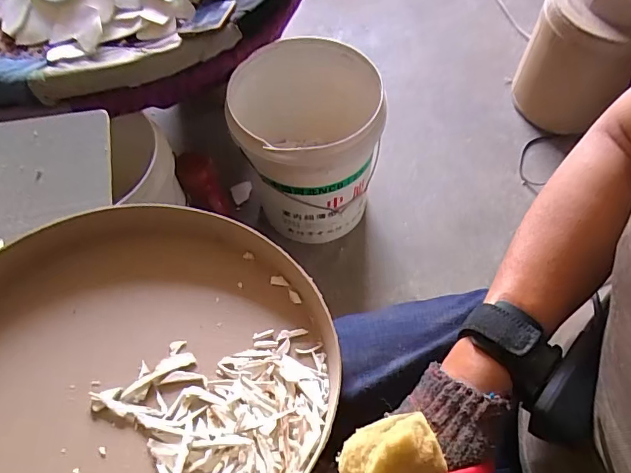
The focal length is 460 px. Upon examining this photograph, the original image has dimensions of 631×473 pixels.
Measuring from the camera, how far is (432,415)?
0.871ft

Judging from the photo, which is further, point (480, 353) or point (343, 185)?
point (343, 185)

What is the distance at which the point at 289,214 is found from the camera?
0.98 m

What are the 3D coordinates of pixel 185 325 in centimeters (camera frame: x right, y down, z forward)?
(-12.0, 8.2, 42.9)

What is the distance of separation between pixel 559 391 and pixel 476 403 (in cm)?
5.9

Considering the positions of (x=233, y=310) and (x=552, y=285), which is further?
(x=233, y=310)

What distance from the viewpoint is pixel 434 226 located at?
105.2cm

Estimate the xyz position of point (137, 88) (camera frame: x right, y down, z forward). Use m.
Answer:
(-0.308, -0.255, 0.838)

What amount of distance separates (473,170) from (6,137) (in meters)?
0.93

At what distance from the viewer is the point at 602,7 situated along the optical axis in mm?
906

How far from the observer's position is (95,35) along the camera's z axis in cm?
85.6

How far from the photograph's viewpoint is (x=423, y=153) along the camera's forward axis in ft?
3.74

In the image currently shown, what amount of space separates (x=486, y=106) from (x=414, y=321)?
0.94 meters

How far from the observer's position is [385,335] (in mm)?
428

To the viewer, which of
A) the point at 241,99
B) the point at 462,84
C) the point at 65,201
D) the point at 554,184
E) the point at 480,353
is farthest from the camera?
the point at 462,84

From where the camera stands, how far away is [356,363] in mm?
423

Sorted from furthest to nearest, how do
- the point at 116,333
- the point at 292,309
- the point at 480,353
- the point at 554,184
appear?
the point at 292,309 → the point at 116,333 → the point at 554,184 → the point at 480,353

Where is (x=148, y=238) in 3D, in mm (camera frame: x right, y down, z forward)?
(-165, 3, 470)

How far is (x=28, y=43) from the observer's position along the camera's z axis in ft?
2.80

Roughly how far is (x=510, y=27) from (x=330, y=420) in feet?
4.28

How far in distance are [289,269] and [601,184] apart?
0.28 meters

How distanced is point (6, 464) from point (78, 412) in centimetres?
5.4

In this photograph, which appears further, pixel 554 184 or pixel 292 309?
pixel 292 309
